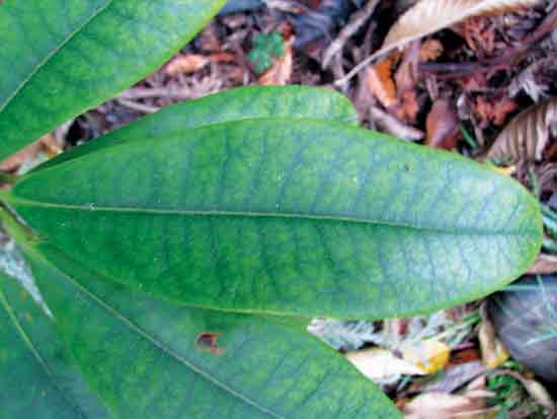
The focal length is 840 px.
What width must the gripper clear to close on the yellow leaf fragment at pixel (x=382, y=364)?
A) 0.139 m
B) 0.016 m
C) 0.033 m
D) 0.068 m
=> B) 0.016 m
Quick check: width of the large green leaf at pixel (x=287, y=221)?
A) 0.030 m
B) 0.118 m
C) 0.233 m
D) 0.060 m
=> D) 0.060 m
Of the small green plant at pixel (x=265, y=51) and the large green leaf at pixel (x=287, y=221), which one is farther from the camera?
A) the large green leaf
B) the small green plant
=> B) the small green plant
